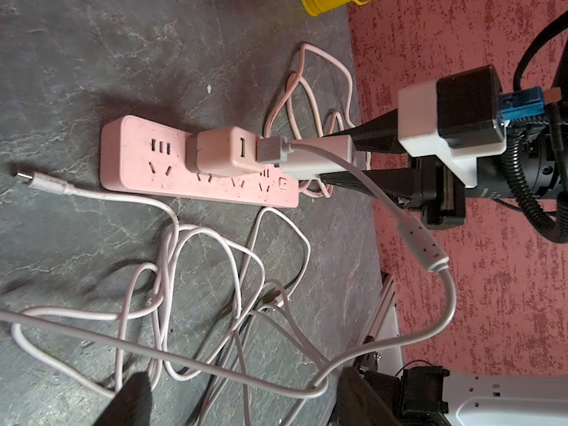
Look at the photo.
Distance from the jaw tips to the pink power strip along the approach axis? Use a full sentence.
Measured along the approach axis, the fingertips are short of the pink power strip by 0.142 m.
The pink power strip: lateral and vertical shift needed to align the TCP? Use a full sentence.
To line the gripper up with the pink power strip, it should move 0.064 m left and 0.018 m up.
